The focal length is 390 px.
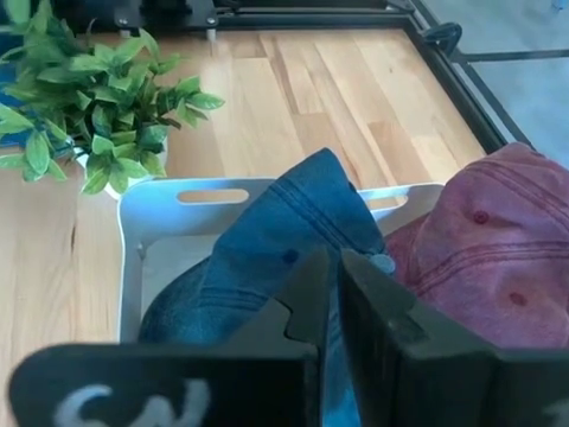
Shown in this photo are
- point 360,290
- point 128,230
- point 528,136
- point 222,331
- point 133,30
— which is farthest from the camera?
point 528,136

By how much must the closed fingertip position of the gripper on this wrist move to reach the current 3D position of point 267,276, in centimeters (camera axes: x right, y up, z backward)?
(-2.4, -2.0, -12.6)

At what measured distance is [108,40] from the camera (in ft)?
1.596

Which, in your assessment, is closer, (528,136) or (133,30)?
(133,30)

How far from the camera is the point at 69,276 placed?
0.329 m

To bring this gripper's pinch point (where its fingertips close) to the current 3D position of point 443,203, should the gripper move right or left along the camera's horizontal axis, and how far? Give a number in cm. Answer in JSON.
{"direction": "right", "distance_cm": 10.1}

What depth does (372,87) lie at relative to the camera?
521 millimetres

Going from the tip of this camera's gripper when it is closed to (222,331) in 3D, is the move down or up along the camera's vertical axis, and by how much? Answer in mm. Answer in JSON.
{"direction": "down", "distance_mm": 49}

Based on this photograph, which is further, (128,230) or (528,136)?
(528,136)

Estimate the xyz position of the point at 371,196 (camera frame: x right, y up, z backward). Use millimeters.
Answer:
(73, 14, -321)

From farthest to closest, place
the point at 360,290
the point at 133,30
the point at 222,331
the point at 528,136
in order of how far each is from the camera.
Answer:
the point at 528,136, the point at 133,30, the point at 222,331, the point at 360,290

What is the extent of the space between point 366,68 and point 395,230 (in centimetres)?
29.3

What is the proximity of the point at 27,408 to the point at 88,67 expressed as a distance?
26.1 cm

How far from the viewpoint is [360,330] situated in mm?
81

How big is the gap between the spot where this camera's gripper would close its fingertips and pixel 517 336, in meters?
0.172

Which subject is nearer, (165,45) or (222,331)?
(222,331)

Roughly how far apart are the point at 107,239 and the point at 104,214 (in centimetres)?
2.7

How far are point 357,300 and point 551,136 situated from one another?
2400 mm

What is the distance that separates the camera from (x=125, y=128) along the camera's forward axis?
274 mm

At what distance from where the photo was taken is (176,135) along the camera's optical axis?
1.395ft

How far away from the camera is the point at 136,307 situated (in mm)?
308

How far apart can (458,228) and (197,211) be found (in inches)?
8.04

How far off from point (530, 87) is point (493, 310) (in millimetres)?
2484

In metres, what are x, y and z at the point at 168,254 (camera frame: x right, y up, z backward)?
(-0.104, -0.037, -0.350)

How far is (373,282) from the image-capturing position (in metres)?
0.084

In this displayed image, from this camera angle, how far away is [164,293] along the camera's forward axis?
0.295 metres

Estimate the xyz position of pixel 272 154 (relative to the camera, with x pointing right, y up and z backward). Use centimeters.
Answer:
(-1.4, 6.5, -43.2)
